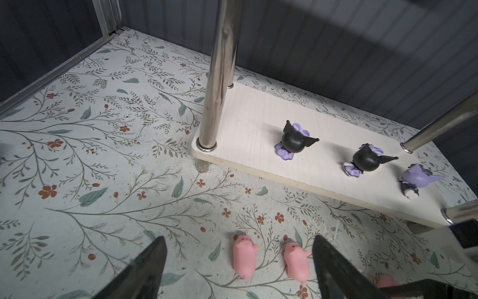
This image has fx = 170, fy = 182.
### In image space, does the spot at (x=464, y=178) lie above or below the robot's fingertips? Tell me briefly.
In the photo, the spot at (x=464, y=178) is above the robot's fingertips.

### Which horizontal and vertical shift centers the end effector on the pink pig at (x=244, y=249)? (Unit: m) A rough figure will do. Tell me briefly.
Adjust 0.01 m right and 0.12 m down.

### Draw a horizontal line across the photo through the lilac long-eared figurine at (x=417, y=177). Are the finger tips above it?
No.

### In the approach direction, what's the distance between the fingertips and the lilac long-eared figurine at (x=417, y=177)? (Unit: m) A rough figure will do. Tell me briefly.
0.18 m forward.

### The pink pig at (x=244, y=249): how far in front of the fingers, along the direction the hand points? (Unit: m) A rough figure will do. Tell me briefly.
0.08 m.

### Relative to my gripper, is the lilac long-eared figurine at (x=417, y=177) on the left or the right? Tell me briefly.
Right!

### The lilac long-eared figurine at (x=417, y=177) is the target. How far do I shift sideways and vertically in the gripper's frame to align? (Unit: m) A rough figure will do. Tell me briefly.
You'd move 0.32 m right and 0.09 m down.

